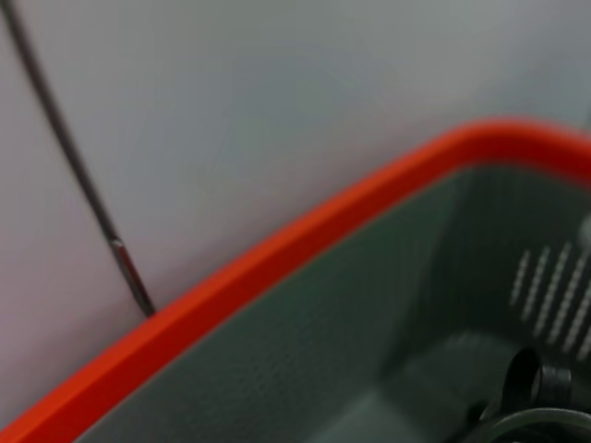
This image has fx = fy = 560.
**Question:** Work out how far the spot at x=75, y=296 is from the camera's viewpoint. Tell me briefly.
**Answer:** Roughly 249mm.

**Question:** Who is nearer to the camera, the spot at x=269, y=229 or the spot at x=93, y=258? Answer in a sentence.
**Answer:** The spot at x=93, y=258 is closer.

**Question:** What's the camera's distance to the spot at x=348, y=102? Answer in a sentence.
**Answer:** It's about 287mm away.

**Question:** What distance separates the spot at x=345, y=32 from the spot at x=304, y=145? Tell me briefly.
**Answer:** Somewhere around 57mm.

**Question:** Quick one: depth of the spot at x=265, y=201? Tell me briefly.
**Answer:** Around 290mm.

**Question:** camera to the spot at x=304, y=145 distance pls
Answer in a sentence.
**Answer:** It's 283mm away.

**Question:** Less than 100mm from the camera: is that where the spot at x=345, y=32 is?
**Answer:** no

